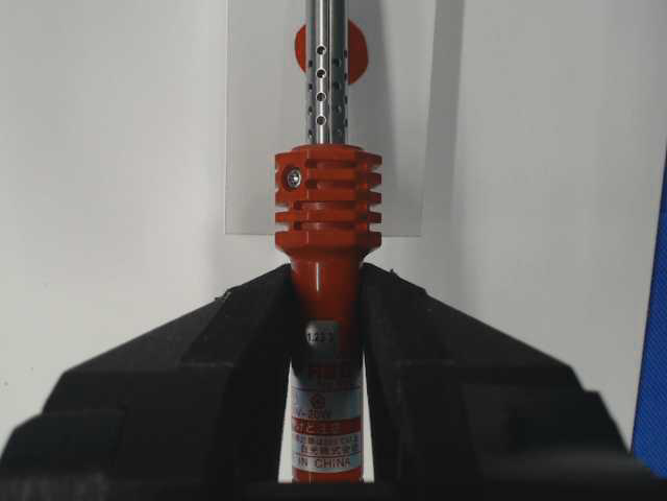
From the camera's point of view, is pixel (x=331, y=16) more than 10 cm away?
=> Yes
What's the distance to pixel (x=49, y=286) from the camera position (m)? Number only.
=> 0.197
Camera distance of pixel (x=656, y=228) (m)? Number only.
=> 0.221
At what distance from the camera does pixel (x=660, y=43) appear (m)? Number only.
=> 0.209
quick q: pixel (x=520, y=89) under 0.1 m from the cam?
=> No
